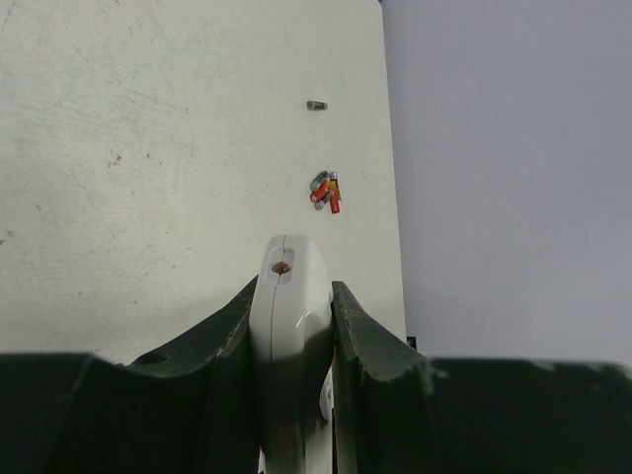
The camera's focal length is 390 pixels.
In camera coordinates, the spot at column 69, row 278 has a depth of 21.4 cm.
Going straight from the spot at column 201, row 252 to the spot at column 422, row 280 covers 58.7 cm.
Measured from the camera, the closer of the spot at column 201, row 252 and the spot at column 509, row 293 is the spot at column 201, row 252.
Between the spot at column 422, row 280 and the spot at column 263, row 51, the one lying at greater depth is the spot at column 422, row 280.
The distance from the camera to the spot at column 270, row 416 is 10.1 cm.
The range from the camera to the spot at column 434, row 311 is 78.7 cm.
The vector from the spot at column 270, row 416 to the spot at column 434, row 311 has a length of 73.9 cm.
